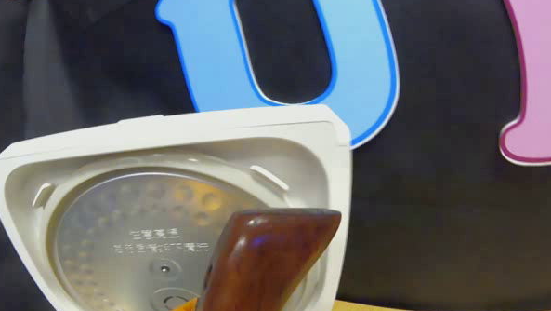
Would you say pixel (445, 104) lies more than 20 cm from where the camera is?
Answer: yes
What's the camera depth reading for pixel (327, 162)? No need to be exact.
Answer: It's about 16 cm away.
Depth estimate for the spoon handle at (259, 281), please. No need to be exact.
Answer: Its depth is about 7 cm.
